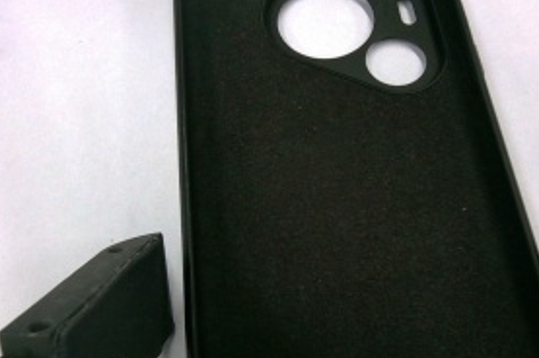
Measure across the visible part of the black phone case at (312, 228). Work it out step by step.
Real size ≈ 7.4 cm
Endpoints: (185, 233), (525, 220)
Apparent size = √((525 − 185)² + (233 − 220)²) = 340 px
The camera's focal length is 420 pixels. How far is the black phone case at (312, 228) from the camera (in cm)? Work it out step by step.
Distance from the camera = focal length × real size / apparent size = 420 × 7.4 / 340 = 9.1 cm
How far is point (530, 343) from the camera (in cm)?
8.5
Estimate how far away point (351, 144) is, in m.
0.098
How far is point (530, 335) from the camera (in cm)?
8.5
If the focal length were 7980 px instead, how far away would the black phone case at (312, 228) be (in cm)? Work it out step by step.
Distance from the camera = focal length × real size / apparent size = 7980 × 7.4 / 340 = 173.7 cm
